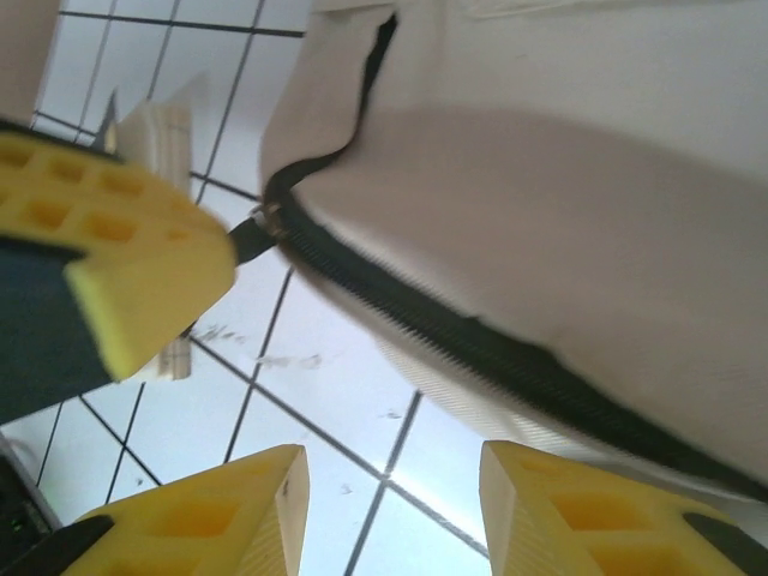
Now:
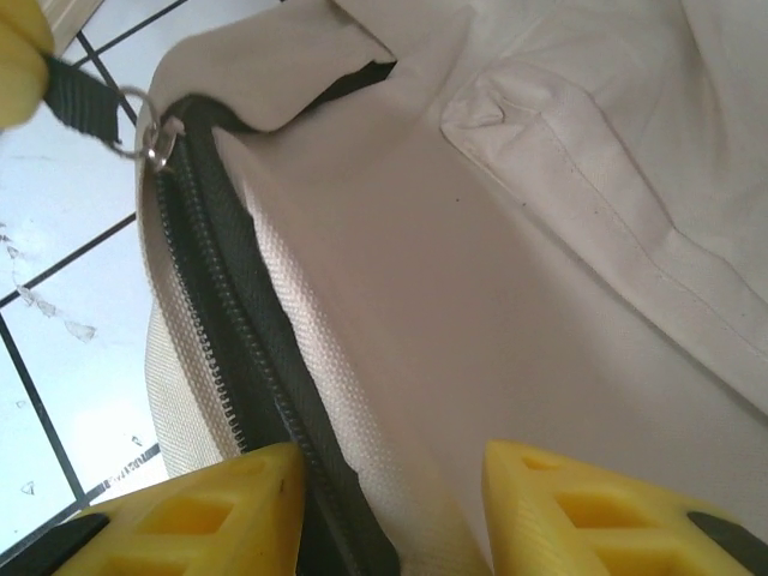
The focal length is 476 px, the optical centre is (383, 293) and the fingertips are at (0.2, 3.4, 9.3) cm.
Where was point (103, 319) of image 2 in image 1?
[318, 345]
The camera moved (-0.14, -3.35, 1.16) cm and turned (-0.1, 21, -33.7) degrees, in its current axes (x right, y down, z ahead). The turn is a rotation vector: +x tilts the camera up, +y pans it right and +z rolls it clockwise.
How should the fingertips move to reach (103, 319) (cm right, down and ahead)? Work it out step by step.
Same point in image 1: (318, 345)
Lens distortion: small
Corrected for the turn = (318, 345) rotated by (0.1, -21, 33.7) degrees = (111, 245)
Shift in y = 245 − 319 = -74 px
Pixels from centre = 245 − 293 = -48 px
Depth = (focal length × move down − pixels from centre × move ahead) / shift = (476 × (-3.35) − (-48) × 1.16) / (-74) = (-1594.6 − (-55.68)) / (-74) = -1538.92 / (-74) = 20.8 cm
Right of the camera = (x − centre x) × depth / focal length = (103 − 383) × 20.8 / 476 = -12.2 cm
Down from the camera = (y − centre y) × depth / focal length = (319 − 293) × 20.8 / 476 = 1.1 cm
From the fingertips = (right, down, depth) − fingertips = (-12.2, 1.1, 20.8) − (0.2, 3.4, 9.3) = (-12.4, -2.3, 11.5) cm
Would the fingertips close on that exact spot? no
